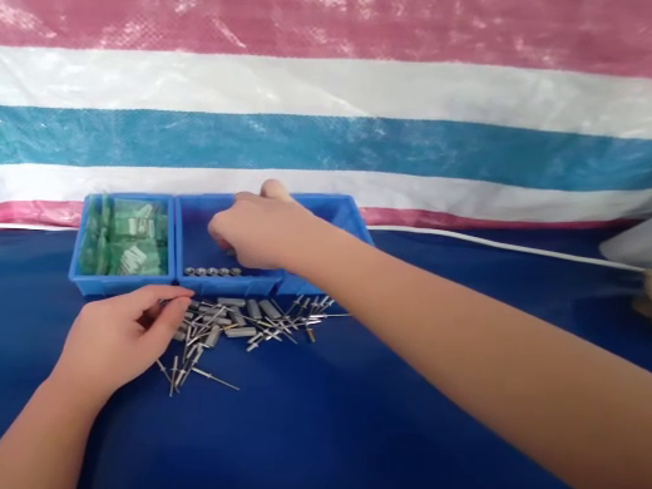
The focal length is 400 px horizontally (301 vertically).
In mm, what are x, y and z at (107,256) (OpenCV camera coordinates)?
(-209, 11, 353)

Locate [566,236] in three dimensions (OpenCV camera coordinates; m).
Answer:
(0.286, -0.007, 0.666)

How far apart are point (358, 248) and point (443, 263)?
31.5 centimetres

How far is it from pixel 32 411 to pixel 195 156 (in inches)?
13.03

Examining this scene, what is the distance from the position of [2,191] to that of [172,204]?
182mm

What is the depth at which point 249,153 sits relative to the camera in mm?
408

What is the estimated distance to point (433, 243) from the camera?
0.577 metres

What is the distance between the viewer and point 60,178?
35.6cm

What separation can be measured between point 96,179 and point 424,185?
0.350 metres

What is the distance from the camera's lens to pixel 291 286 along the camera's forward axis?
1.352 ft

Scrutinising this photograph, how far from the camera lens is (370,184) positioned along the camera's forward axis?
1.614 feet

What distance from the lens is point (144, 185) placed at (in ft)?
1.294

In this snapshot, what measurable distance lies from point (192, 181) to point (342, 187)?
0.167 meters

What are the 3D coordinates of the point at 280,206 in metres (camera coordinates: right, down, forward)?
(-0.037, -0.042, 0.340)

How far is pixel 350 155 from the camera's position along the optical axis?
447mm

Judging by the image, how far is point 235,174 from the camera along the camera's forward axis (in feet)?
1.389

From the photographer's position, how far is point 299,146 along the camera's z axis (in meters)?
0.418

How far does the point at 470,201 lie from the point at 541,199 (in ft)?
0.211

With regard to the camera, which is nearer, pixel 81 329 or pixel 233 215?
pixel 81 329
